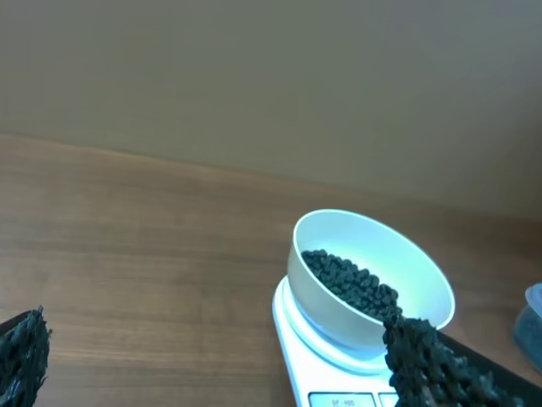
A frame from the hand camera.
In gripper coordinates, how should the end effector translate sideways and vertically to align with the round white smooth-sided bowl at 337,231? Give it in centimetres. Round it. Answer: It's 13cm to the right and 15cm down.
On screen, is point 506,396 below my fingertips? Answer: Yes.
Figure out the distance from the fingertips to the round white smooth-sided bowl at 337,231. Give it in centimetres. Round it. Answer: roughly 37cm
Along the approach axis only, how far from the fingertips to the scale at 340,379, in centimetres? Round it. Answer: That'd be 16cm.
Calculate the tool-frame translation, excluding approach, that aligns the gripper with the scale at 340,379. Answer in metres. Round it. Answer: Move 0.11m to the right and 0.22m down.
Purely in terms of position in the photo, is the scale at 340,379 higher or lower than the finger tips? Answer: In the photo, the scale at 340,379 appears lower than the finger tips.
